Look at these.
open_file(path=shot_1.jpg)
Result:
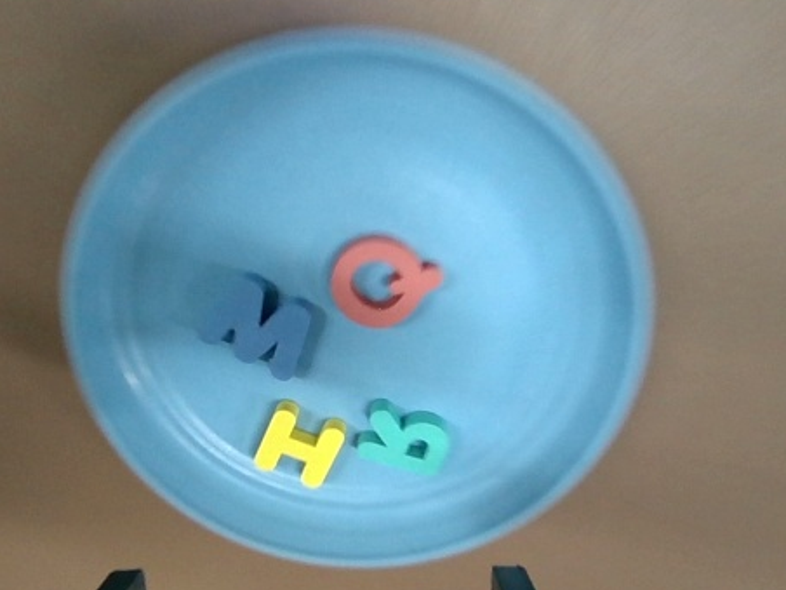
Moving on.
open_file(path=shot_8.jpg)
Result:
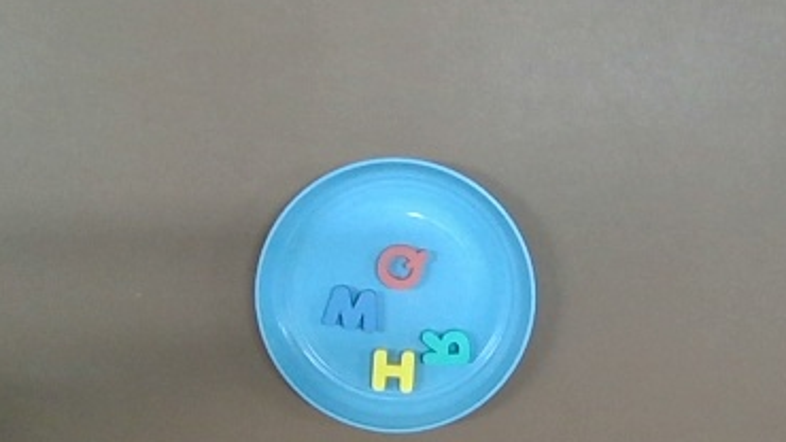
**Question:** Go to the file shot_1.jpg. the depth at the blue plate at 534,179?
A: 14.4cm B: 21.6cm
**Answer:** B

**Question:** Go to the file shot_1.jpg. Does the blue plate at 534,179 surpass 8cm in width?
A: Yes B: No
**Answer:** A

